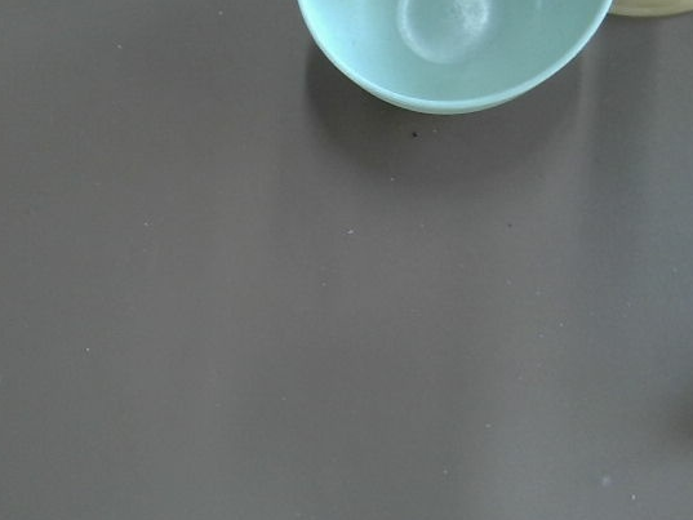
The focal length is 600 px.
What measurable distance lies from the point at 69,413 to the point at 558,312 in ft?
0.840

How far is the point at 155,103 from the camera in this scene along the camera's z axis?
0.321 m

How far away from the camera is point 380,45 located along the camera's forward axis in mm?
289

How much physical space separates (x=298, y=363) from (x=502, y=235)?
119mm

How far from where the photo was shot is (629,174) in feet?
0.916

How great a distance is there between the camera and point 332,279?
300 mm

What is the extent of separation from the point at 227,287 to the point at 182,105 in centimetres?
10.0

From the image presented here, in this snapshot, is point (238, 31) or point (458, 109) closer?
point (458, 109)

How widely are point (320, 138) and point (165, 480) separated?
0.630 ft

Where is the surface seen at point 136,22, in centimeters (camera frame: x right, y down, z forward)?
(-11.4, -12.9, 32.5)

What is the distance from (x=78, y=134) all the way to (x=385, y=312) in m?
0.193

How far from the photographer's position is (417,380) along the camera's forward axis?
11.44 inches

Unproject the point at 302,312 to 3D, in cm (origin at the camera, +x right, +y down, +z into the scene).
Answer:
(-2.2, 2.7, 30.2)

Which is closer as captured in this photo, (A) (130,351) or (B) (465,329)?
(B) (465,329)

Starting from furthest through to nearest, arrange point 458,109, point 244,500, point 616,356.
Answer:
point 244,500 → point 616,356 → point 458,109

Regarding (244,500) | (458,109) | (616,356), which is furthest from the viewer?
(244,500)

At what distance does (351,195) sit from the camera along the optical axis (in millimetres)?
301

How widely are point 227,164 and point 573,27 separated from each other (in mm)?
177

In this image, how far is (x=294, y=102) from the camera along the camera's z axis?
1.012 feet

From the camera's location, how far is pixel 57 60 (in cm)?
33.2

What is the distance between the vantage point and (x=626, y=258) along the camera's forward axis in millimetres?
278

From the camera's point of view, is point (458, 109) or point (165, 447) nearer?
point (458, 109)

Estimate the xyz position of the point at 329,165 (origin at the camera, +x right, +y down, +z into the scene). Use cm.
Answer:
(-0.9, -4.8, 30.4)
